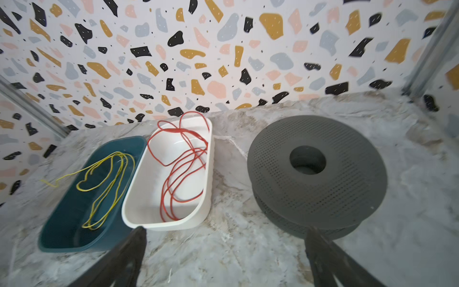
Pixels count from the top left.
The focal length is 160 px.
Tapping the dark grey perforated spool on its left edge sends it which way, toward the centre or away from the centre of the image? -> away from the centre
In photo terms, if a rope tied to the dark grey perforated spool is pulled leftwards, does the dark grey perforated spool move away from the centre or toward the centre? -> toward the centre
